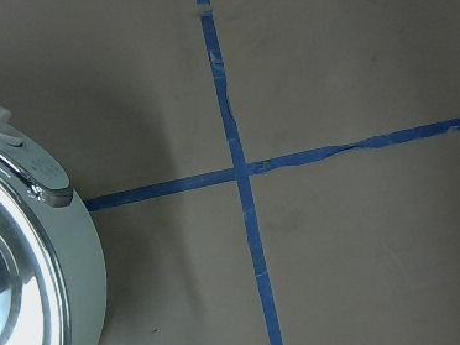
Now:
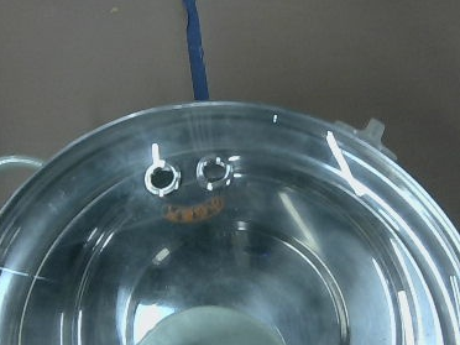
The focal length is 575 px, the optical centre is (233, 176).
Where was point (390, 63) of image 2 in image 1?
[64, 45]
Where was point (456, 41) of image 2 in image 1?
[121, 23]
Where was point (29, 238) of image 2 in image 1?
out of view
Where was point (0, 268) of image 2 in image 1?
out of view
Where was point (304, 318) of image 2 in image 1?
out of view
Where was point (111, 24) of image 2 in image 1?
out of view
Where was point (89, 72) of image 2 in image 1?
out of view
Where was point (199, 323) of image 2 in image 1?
out of view
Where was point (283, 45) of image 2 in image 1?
out of view
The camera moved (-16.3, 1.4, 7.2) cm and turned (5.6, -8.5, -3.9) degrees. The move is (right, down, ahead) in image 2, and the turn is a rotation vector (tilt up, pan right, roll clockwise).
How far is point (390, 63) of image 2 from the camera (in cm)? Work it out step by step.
In image 1: (64, 45)
Lens distortion: small
Without the rotation = (64, 45) rotated by (-5.6, 8.5, 3.9) degrees = (162, 98)
Parallax in x = 162 - 390 = -228 px
Pixels from centre = 162 - 233 = -71 px
Depth = (focal length * move right - pixels from centre * move ahead) / parallax = (575 * (-16.3) - (-71) * 7.2) / (-228) = (-9372.5 - (-511.2)) / (-228) = -8861.3 / (-228) = 38.9 cm
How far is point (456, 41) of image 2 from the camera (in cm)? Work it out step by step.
In image 1: (121, 23)
Lens distortion: small
Without the rotation = (121, 23) rotated by (-5.6, 8.5, 3.9) degrees = (217, 80)
Parallax in x = 217 - 456 = -239 px
Pixels from centre = 217 - 233 = -16 px
Depth = (focal length * move right - pixels from centre * move ahead) / parallax = (575 * (-16.3) - (-16) * 7.2) / (-239) = (-9372.5 - (-115.2)) / (-239) = -9257.3 / (-239) = 38.7 cm
